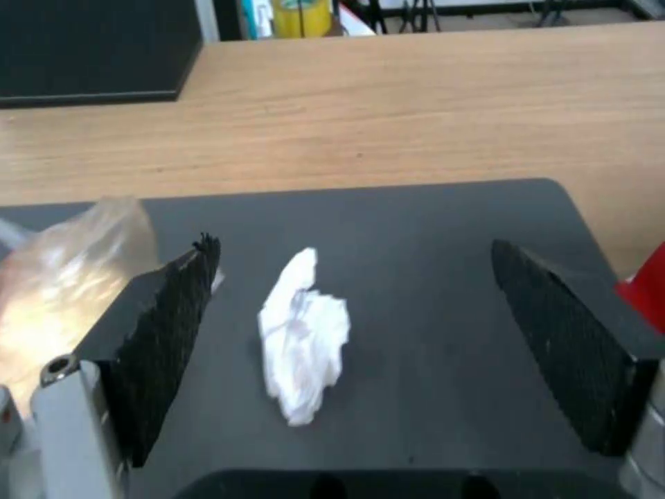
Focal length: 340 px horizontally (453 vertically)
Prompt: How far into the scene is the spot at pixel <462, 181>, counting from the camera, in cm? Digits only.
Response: 28.6

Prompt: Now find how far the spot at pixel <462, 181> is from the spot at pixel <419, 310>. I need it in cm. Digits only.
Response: 11.4

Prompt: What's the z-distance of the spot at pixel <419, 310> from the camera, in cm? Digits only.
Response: 21.7

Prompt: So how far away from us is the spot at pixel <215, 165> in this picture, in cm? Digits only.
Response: 30.7

